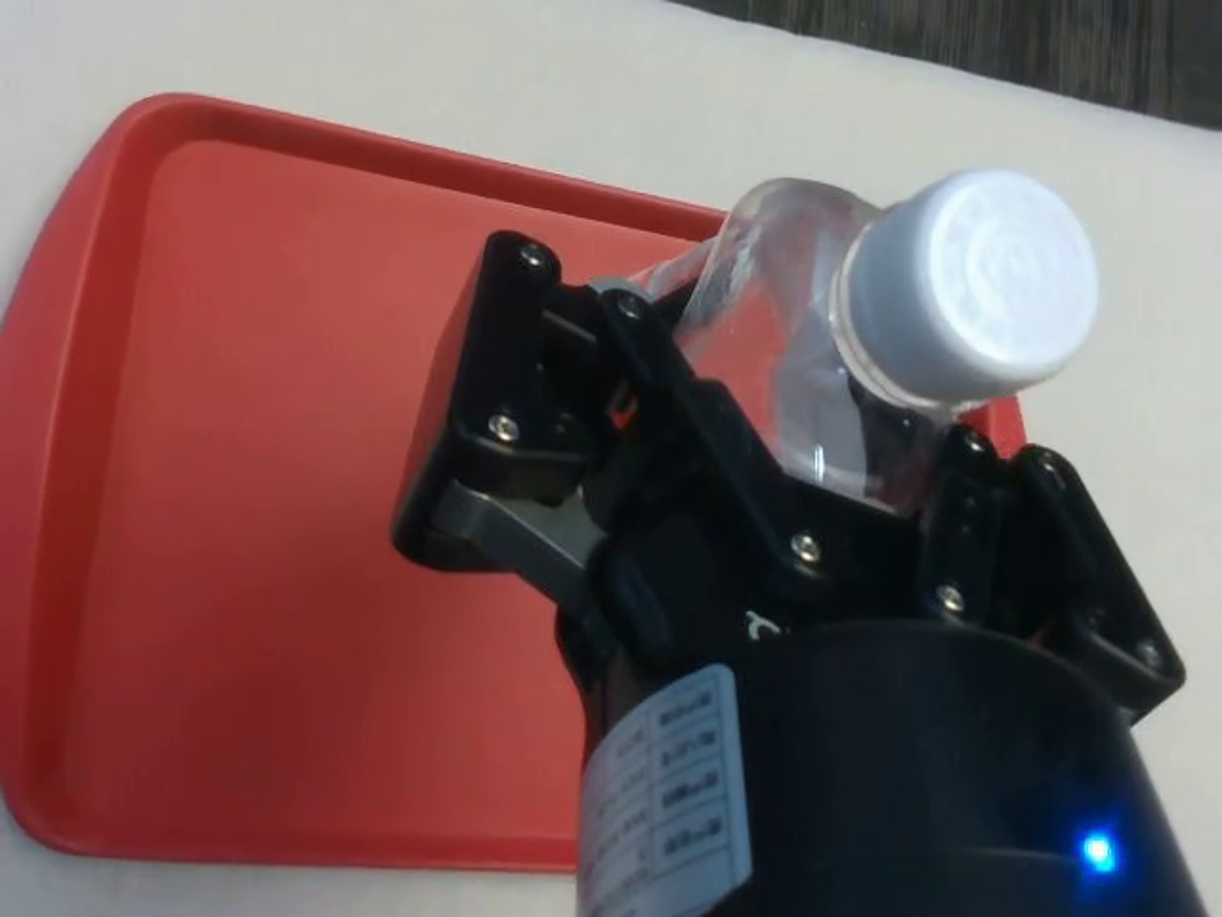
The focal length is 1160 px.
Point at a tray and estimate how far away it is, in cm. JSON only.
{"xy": [239, 682], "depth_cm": 40.7}
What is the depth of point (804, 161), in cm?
50.0
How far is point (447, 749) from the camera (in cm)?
42.7
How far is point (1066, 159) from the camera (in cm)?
54.4
